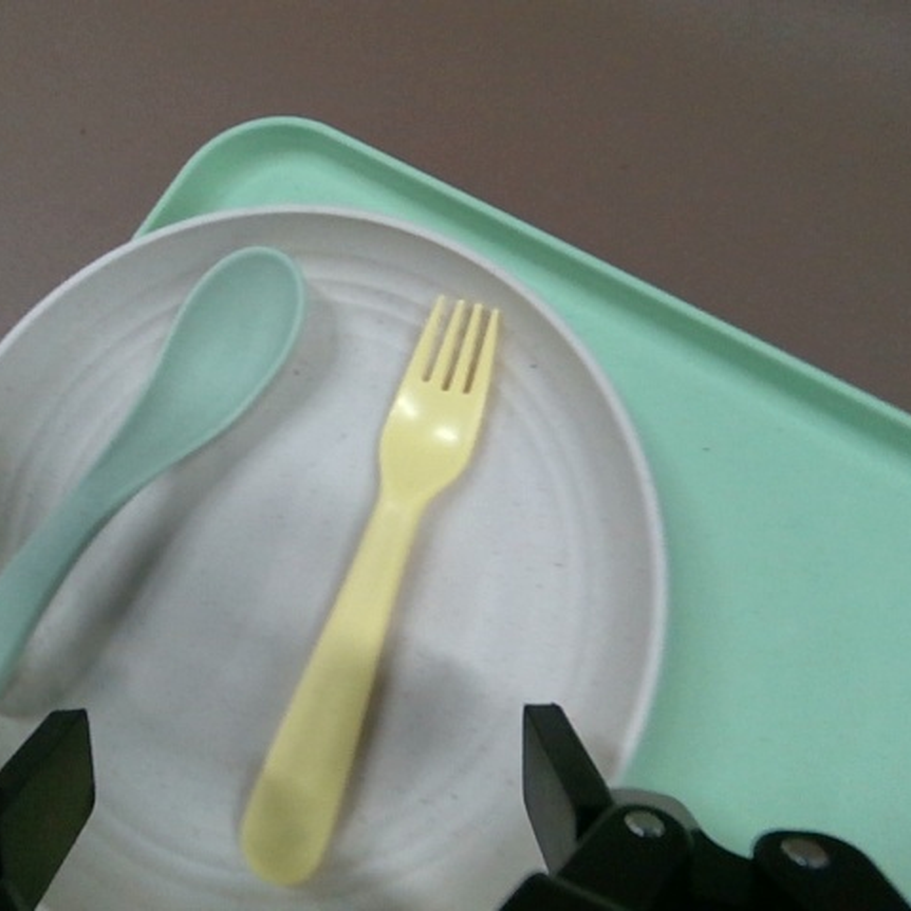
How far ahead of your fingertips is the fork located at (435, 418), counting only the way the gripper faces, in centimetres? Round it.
Something like 4cm.
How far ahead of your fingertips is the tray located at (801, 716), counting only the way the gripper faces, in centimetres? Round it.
Something like 2cm.
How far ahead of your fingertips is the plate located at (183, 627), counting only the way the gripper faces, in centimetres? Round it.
Something like 4cm.
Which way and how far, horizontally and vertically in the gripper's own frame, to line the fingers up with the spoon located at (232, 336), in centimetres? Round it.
Shift 2cm to the left and 9cm up.
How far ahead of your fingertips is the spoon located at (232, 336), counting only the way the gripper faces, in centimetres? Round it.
Something like 5cm.
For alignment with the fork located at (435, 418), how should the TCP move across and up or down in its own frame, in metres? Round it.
Go 0.03m to the right and 0.07m up.
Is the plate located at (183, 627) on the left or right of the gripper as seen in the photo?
Left, as far as I can tell.
